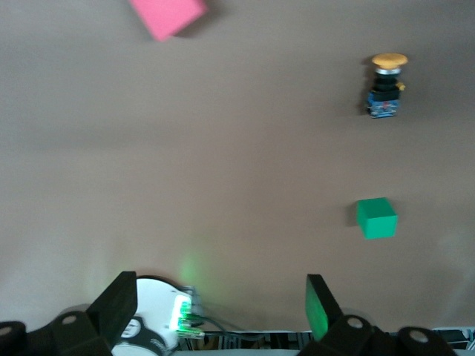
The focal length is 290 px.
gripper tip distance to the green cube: 394 mm
